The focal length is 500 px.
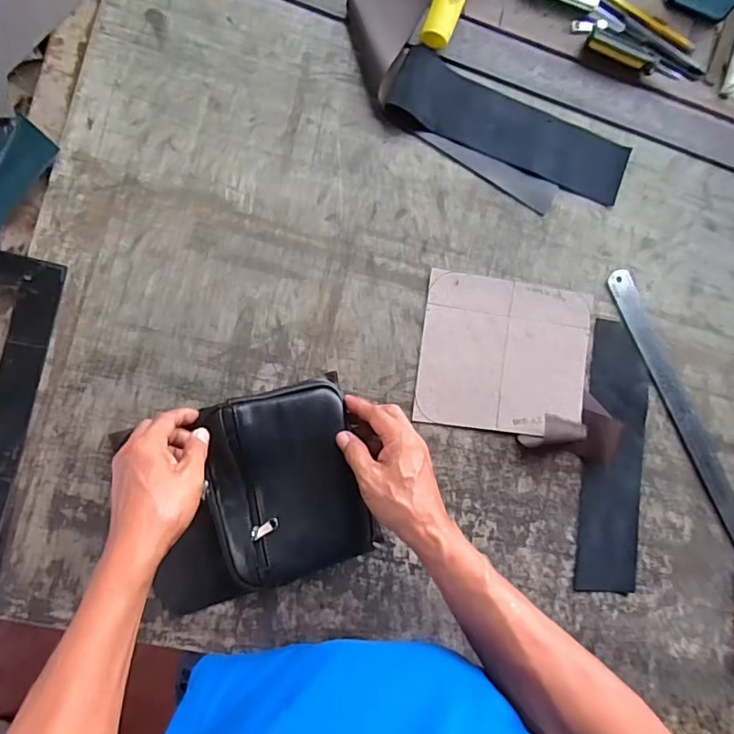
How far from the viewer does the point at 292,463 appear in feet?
1.594

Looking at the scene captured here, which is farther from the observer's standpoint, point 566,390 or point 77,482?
point 566,390

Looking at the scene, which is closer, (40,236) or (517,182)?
(40,236)

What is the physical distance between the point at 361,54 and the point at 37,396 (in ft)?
1.566

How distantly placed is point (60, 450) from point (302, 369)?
0.244 meters

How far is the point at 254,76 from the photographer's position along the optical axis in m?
0.515

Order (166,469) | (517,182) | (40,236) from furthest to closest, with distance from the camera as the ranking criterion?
1. (517,182)
2. (40,236)
3. (166,469)

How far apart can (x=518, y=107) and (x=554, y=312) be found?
0.229m

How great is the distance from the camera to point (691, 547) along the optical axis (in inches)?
23.31

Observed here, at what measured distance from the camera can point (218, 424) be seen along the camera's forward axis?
0.476 m

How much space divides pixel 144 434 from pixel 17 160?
1.013 ft

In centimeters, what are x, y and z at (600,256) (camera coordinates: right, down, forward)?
(26.8, -12.7, 57.4)

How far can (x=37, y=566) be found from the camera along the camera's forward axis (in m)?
0.481

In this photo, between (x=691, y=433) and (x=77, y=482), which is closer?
(x=77, y=482)

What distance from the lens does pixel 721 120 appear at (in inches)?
23.42

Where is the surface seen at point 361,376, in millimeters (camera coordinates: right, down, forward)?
(-6, 10, 527)

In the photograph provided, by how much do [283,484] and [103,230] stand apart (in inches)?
12.00

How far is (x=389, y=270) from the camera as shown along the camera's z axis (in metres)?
0.535

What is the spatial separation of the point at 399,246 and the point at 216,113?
228mm

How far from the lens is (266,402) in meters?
0.482

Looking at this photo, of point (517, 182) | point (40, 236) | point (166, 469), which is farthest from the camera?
point (517, 182)

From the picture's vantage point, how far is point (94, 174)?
1.608ft

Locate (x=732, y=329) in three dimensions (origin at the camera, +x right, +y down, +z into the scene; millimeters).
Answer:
(436, -45, 598)
